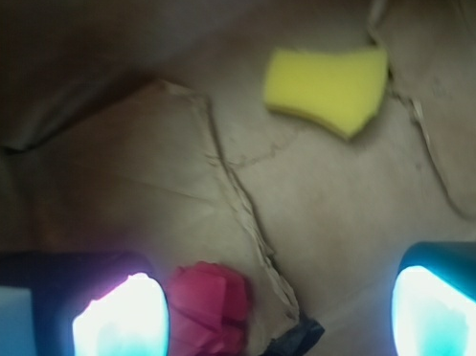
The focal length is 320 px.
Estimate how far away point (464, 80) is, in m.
0.199
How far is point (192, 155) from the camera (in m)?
0.189
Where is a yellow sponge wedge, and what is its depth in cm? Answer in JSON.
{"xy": [329, 90], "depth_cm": 17.4}
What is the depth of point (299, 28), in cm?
20.6
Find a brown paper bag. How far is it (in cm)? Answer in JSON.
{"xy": [120, 176], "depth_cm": 18.8}
